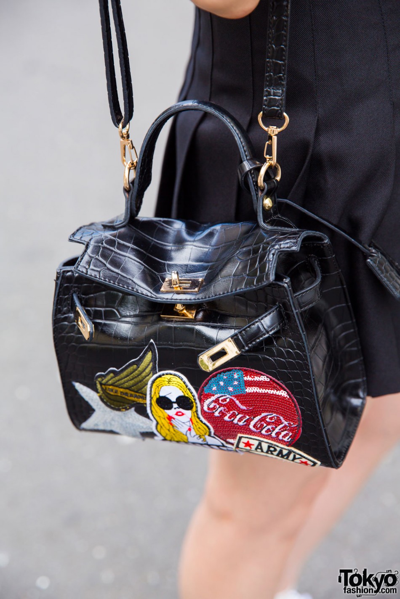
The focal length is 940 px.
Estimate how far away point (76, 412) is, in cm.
84.9
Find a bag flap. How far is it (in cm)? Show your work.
Position in the image: (185, 256)
Edge pixels: (78, 259), (326, 241)
Size in pixels = √((326 − 78)² + (259 − 241)²) = 249 px
True size ≈ 20.3 cm
Distance from the camera = focal length × true size / size in pixels = 940 × 20.3 / 249 = 76.6 cm
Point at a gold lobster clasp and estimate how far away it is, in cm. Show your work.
Position in the image: (273, 145)
Edge pixels: (261, 188), (284, 112)
Size in pixels = √((284 − 261)² + (188 − 112)²) = 79 px
True size ≈ 6.2 cm
Distance from the camera = focal length × true size / size in pixels = 940 × 6.2 / 79 = 73.8 cm
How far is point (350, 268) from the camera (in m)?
0.823
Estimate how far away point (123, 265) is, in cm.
77.2
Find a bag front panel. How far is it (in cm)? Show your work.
Position in the image: (174, 356)
Edge pixels: (54, 332), (318, 409)
Size in pixels = √((318 − 54)² + (409 − 332)²) = 275 px
True size ≈ 22.6 cm
Distance from the camera = focal length × true size / size in pixels = 940 × 22.6 / 275 = 77.3 cm
